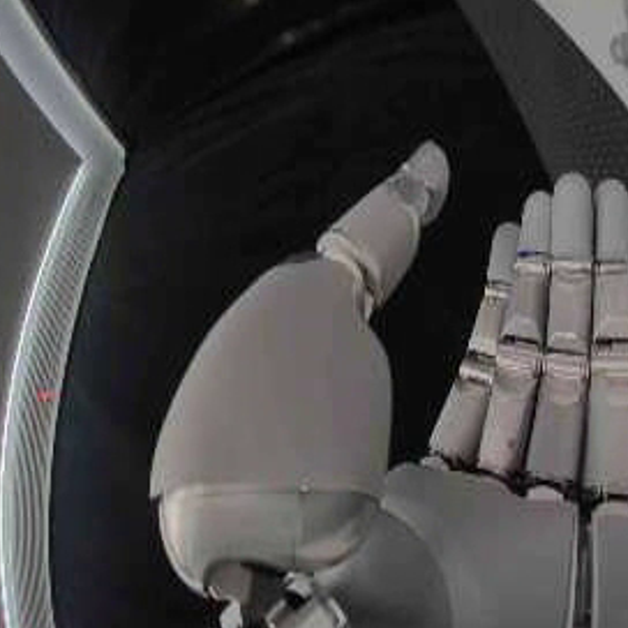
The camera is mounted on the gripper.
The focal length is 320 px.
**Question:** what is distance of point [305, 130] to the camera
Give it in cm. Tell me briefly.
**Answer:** Point [305, 130] is at a depth of 100.2 cm.

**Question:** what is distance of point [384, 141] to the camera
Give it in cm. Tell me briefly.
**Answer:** Point [384, 141] is at a depth of 85.1 cm.

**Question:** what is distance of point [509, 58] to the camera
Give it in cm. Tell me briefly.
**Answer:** Point [509, 58] is at a depth of 36.7 cm.

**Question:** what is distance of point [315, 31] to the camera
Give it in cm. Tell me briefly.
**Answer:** Point [315, 31] is at a depth of 108.3 cm.

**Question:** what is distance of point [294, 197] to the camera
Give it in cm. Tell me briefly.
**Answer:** Point [294, 197] is at a depth of 91.2 cm.

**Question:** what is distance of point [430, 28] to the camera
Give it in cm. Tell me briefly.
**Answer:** Point [430, 28] is at a depth of 97.2 cm.

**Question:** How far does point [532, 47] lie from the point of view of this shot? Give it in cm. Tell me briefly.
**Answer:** Point [532, 47] is at a depth of 27.4 cm.

